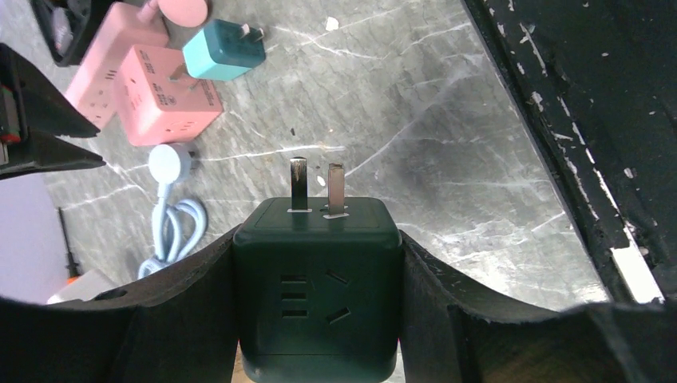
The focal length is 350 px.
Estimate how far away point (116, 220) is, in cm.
46.9
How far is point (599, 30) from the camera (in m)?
0.149
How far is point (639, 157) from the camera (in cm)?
15.0
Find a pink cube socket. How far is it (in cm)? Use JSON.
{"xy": [168, 108], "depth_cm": 26.3}
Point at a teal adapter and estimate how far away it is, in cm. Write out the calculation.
Position in the image: (318, 251)
Edges: (235, 270), (401, 270)
Size in the image = 401 − 235 = 166 px
Actual size ≈ 5.5 cm
Distance = focal length × actual size / size in the image = 350 × 5.5 / 166 = 11.6 cm
